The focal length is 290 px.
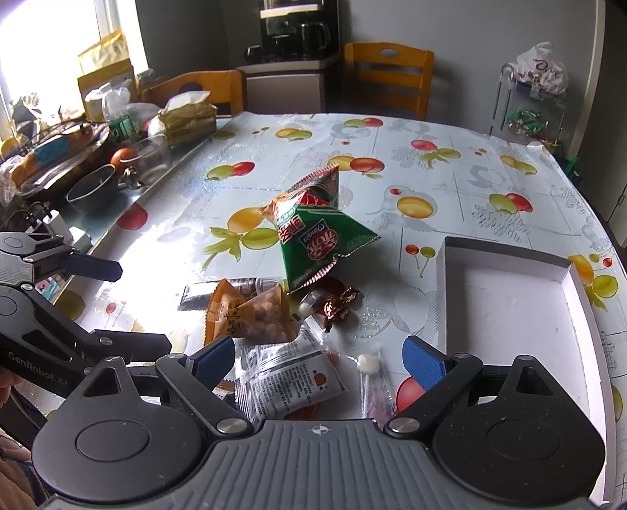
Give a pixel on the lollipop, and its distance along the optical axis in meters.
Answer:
[370, 363], 0.253 meters

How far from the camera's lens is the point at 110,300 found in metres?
0.321

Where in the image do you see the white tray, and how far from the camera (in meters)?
[506, 310], 0.277 meters

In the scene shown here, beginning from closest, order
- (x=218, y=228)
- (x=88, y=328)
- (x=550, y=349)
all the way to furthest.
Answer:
1. (x=550, y=349)
2. (x=88, y=328)
3. (x=218, y=228)

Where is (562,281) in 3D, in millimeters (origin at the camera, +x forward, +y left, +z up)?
(288, -321, -15)

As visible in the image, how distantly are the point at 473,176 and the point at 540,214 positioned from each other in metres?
0.143

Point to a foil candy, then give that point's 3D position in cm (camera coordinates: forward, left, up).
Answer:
(339, 304), at (29.0, -2.0, -3.5)

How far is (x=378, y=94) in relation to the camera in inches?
48.63

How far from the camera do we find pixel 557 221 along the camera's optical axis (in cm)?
37.4

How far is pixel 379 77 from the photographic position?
3.855 feet

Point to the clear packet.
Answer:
(292, 377)

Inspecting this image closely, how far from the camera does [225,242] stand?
14.99 inches

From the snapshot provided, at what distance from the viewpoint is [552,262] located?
28.5 centimetres

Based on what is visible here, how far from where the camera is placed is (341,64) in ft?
3.940

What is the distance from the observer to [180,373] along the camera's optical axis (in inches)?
3.02

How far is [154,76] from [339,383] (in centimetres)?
132.9

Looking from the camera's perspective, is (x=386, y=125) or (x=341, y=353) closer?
(x=341, y=353)

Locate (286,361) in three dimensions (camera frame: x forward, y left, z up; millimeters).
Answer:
(225, 26, -73)

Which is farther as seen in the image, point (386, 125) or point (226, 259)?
point (386, 125)

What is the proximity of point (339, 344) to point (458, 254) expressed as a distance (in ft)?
0.566

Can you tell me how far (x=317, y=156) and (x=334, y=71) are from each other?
94.3 centimetres
